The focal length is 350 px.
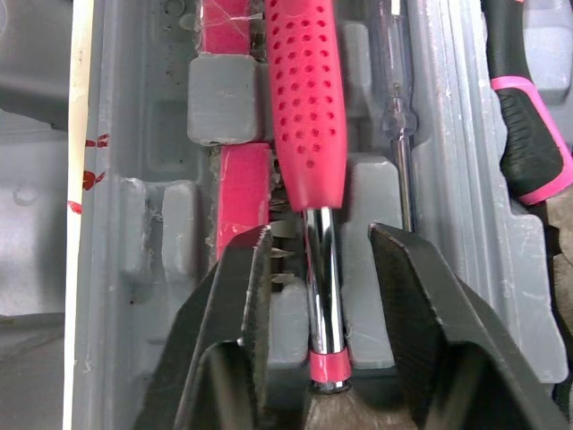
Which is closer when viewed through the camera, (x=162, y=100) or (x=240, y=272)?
(x=240, y=272)

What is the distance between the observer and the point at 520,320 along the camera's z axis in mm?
106

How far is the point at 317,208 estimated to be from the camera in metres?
0.10

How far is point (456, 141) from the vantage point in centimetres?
11.2

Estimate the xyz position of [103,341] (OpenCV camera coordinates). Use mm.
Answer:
(-55, 39, 104)

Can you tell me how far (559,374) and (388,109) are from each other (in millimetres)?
99

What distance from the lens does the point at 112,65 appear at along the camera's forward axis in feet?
0.38

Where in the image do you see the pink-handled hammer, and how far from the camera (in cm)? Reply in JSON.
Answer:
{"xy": [304, 98], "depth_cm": 10.2}

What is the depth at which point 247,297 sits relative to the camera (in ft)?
0.21

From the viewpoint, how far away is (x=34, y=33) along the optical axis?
9.24 inches

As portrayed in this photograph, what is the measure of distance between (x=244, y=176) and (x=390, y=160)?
49 mm

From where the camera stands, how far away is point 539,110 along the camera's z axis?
0.368 ft

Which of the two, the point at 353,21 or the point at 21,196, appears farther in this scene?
the point at 21,196

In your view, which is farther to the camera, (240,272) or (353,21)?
(353,21)

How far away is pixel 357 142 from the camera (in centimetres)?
12.0

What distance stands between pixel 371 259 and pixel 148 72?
10.1 centimetres

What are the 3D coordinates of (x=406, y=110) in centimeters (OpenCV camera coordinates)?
(4.1, -3.5, 11.8)

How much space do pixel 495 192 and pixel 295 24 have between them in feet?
0.27
